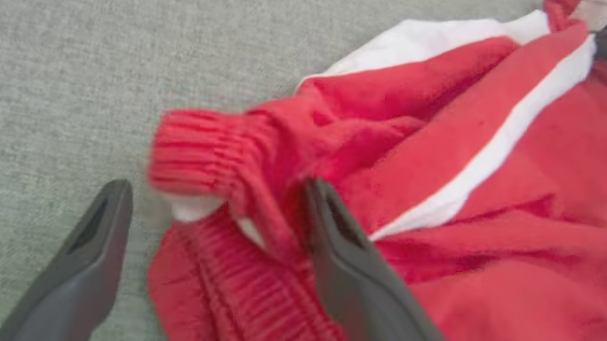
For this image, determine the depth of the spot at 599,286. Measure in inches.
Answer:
approximately 5.8 in
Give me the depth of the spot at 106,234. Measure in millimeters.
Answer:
approximately 81 mm
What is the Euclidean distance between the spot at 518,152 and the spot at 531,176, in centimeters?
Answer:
approximately 1.2 cm
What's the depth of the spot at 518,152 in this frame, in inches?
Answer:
approximately 6.3 in
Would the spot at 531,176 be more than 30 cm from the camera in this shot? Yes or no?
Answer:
no
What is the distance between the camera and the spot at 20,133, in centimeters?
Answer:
approximately 10.3 cm
